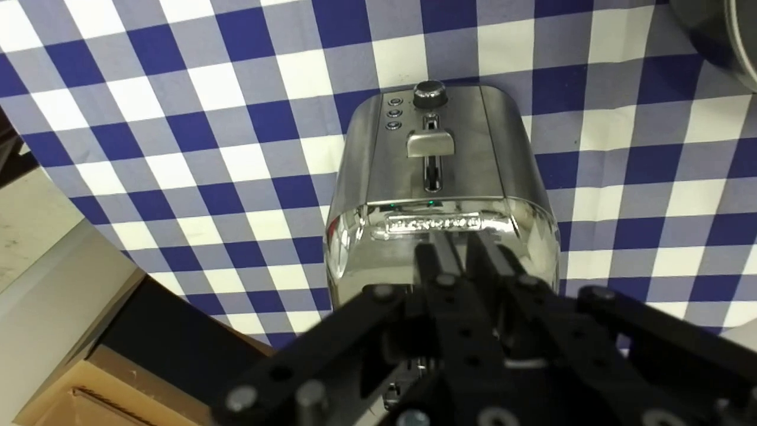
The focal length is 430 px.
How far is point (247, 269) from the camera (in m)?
0.540
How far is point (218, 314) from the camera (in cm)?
59.6
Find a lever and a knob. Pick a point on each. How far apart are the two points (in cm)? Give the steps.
Lever: at (430, 144), depth ~ 25.3 cm
Knob: at (430, 97), depth ~ 32.3 cm
Gap in the image plane ~ 4.7 cm
Depth gap = 32.3 - 25.3 = 7.0 cm
Total distance = sqrt(gap in the image plane**2 + depth gap**2) = sqrt(4.7**2 + 7.0**2) = 8.4 cm
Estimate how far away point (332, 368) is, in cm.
9.3
